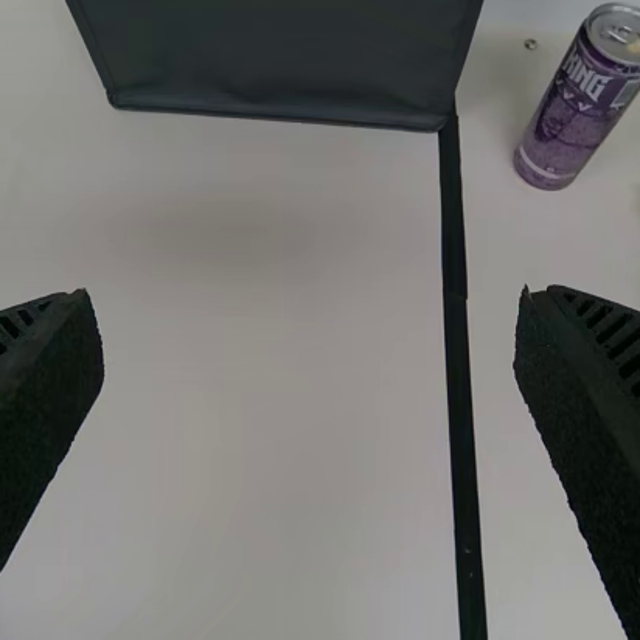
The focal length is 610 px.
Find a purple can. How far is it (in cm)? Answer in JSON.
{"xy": [615, 53], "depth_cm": 39.4}
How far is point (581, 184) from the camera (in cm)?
53.0
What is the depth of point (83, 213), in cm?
48.3
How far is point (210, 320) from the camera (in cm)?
45.4
